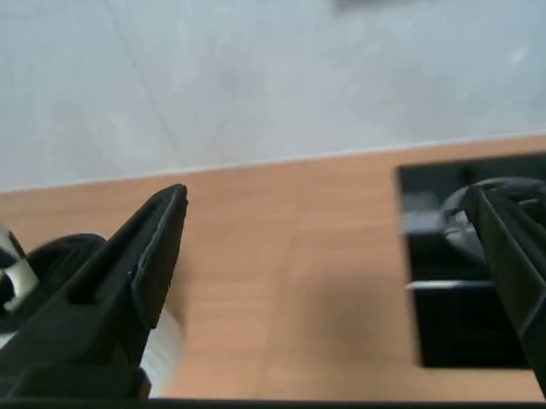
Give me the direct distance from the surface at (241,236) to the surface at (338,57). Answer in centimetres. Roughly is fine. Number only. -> 37
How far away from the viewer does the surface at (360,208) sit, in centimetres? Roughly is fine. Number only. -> 66
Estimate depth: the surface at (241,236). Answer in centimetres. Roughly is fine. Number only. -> 68
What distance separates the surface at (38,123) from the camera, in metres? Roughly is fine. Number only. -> 0.88
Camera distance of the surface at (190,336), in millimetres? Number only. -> 534
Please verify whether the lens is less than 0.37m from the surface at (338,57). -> no
